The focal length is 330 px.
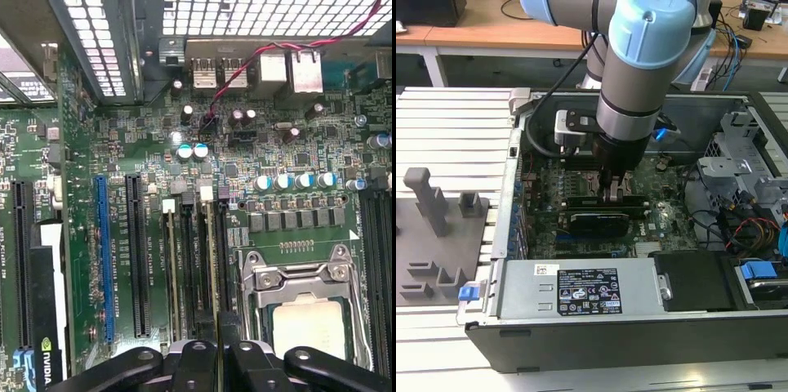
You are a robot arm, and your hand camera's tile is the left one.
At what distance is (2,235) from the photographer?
17.7 centimetres

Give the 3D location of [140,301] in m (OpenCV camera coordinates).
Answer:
(-0.031, 0.060, 0.182)

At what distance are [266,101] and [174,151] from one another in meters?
0.07

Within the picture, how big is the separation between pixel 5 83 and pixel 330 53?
17.3 cm

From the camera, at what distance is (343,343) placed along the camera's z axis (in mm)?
190

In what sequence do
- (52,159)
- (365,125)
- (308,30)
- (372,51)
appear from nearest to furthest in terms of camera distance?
1. (52,159)
2. (308,30)
3. (372,51)
4. (365,125)

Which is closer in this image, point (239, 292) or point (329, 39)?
point (329, 39)

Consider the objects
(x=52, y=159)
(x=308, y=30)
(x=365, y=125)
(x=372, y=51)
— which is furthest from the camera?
(x=365, y=125)

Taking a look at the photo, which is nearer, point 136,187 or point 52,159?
point 52,159

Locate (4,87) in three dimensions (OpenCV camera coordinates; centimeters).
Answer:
(-9.4, -5.4, 15.8)

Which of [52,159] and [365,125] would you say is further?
[365,125]

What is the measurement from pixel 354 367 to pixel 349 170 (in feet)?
0.44

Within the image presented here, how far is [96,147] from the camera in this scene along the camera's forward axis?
0.18m

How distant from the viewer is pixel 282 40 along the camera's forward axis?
16.8 cm

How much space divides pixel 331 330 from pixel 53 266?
6.29 inches

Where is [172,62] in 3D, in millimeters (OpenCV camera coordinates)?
(-13, -70, 171)

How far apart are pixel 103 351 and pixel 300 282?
11.8 centimetres

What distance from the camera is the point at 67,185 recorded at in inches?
4.58

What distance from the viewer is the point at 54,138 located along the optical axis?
0.18 m

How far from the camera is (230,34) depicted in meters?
0.16

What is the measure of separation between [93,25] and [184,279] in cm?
13.3

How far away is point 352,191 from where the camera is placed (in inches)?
8.04

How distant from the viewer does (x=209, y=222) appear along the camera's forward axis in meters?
0.17
